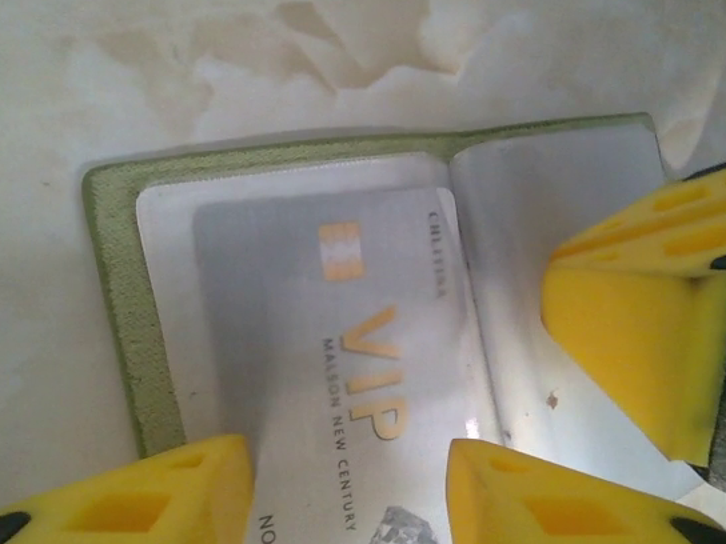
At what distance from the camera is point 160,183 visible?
0.313 feet

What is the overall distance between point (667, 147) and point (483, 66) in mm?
75

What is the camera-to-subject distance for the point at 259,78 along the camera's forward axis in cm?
10.6

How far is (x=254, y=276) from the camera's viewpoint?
0.103m

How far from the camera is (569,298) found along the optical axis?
10.2cm

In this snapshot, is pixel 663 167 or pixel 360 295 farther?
pixel 663 167

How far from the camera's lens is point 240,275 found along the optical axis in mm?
101

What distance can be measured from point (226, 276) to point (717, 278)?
0.260 feet

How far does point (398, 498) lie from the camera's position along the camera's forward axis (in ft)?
0.375

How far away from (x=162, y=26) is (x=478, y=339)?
93 millimetres

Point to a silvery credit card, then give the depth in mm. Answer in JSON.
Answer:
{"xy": [326, 322], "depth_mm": 109}

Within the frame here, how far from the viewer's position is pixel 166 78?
0.318ft

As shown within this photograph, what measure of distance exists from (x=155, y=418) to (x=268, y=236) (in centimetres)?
4.0

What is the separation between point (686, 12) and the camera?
17.8 centimetres

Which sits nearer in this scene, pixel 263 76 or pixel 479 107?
pixel 263 76

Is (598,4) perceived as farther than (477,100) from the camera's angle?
Yes

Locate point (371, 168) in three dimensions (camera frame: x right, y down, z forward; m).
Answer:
(0.002, -0.023, 0.117)

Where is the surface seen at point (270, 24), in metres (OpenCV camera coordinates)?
(-0.019, -0.051, 0.108)
